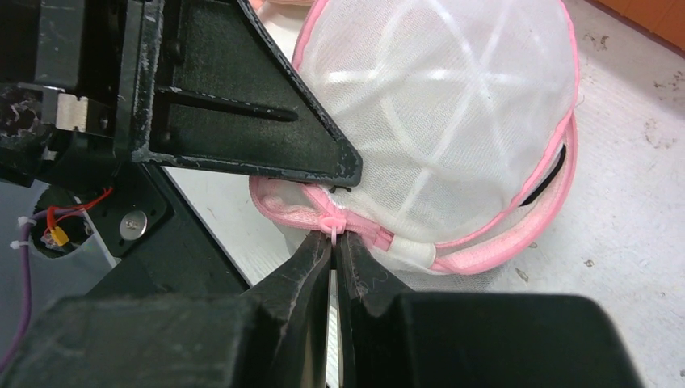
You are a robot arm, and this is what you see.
Measured from the camera, the surface at (632, 326) sits behind the surface at (402, 200) by 7.5 cm.
The camera sees the surface at (187, 33) at a depth of 11.9 cm.
Between the surface at (123, 201) and the surface at (224, 288), the one that lies farther from the camera is the surface at (123, 201).
Comparing the surface at (29, 365) with the surface at (283, 217), the object at greater depth is the surface at (283, 217).
As the crow flies, the surface at (632, 326) to the surface at (283, 217) is 23.9 cm.
The direct distance between the surface at (123, 201) and the surface at (402, 200) works out to 30.9 cm.
